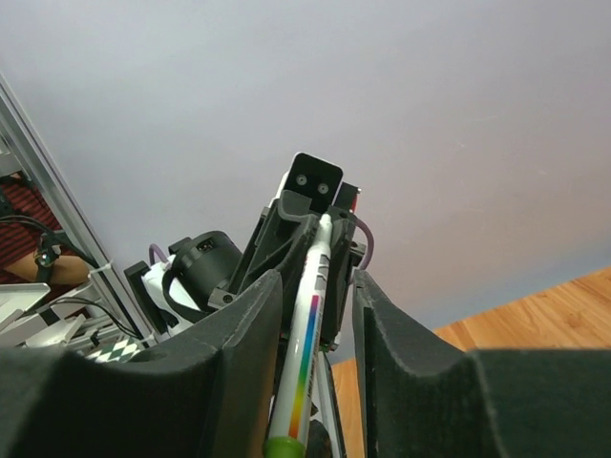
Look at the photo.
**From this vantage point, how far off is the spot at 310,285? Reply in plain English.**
I'd estimate 151 mm.

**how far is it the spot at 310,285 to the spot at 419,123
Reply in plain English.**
Just about 606 mm.

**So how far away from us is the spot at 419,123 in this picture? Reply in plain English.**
The depth is 689 mm.

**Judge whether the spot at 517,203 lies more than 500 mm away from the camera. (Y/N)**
Y

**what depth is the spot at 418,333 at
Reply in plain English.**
Roughly 89 mm from the viewpoint.

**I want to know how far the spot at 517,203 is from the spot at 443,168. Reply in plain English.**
Straight line: 170 mm.

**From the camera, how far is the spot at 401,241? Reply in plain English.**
Approximately 764 mm.

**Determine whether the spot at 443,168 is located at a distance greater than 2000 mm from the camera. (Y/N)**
N

